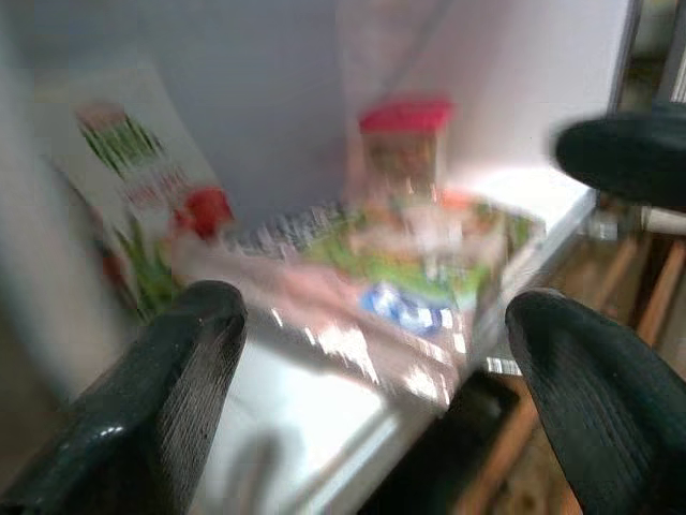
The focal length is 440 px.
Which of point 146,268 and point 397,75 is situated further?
point 397,75

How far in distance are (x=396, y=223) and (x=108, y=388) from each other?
204 mm

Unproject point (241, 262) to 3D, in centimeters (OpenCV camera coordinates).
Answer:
(-5.4, 0.2, 22.4)

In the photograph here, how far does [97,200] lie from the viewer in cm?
20.1

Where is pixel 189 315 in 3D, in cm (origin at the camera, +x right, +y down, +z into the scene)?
(-2.7, 1.0, 7.5)

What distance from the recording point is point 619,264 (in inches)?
13.12

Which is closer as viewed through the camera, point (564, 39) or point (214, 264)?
point (214, 264)

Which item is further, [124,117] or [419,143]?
[419,143]

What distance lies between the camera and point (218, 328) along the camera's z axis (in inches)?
3.21

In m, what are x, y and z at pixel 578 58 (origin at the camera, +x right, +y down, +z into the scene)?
(0.174, -0.150, 0.321)

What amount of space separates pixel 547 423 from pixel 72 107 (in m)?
0.225

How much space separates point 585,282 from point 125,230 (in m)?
0.302

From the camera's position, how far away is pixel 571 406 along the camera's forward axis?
0.075 meters

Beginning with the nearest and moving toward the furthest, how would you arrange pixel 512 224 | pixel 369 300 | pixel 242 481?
pixel 242 481 → pixel 369 300 → pixel 512 224

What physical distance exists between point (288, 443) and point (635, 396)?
0.127 meters

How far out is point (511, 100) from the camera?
360 mm

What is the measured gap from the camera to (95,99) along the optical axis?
0.206 meters

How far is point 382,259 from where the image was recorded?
216mm

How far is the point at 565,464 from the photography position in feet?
0.255

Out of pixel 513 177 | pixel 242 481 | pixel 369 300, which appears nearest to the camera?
pixel 242 481

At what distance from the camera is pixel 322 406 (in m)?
0.173

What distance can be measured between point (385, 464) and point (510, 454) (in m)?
0.067
